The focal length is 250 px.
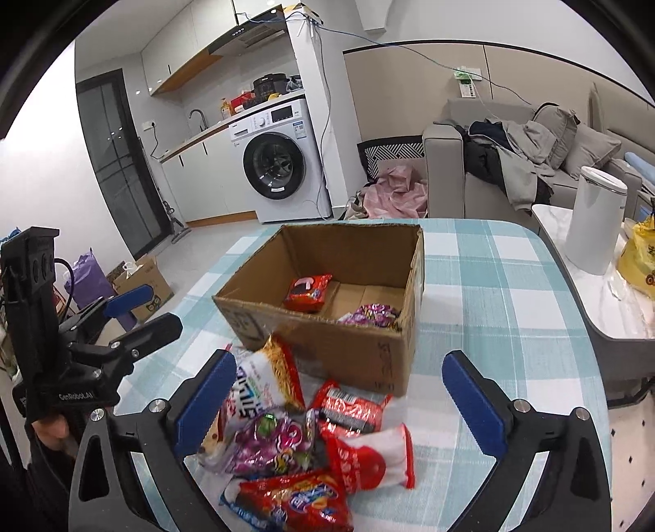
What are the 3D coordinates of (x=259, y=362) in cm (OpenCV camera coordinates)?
(-6.0, 6.0, 17.7)

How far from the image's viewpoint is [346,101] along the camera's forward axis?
132.4 centimetres

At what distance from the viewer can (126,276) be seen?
3.300 feet

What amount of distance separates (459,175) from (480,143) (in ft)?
0.692

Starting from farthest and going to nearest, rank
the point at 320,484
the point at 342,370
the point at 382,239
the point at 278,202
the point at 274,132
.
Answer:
the point at 278,202 > the point at 274,132 > the point at 382,239 > the point at 342,370 > the point at 320,484

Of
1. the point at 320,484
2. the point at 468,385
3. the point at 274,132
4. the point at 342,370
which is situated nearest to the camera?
the point at 468,385

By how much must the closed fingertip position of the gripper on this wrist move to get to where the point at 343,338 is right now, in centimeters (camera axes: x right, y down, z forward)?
(0.2, 0.1, 3.8)

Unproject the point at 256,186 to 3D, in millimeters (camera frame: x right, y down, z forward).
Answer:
(-549, -642, 1528)

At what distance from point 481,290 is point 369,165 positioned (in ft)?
5.155

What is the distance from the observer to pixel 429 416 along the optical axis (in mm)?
183

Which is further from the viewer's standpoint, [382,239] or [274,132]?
[274,132]

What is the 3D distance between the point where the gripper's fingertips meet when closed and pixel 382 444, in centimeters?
7.8

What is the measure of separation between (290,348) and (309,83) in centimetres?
146.1

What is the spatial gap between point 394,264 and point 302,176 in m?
1.307

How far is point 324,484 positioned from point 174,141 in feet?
8.994

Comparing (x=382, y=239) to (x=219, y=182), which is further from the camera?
(x=219, y=182)

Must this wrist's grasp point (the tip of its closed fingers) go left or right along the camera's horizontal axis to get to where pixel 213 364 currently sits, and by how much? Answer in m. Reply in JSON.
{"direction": "left", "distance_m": 0.051}

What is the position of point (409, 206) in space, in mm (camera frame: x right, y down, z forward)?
(382, -417, 1298)

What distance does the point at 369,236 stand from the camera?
272 mm

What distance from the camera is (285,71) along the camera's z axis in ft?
4.214

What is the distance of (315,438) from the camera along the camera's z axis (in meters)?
0.171

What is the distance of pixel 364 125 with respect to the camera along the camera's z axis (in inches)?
62.42

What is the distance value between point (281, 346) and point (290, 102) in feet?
4.744

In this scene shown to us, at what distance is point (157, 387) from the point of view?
0.841ft

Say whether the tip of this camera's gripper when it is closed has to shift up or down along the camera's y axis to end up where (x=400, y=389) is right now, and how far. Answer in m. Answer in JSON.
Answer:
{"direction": "down", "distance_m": 0.052}

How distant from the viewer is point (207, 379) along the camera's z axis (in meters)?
0.078

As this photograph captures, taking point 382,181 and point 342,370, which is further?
point 382,181
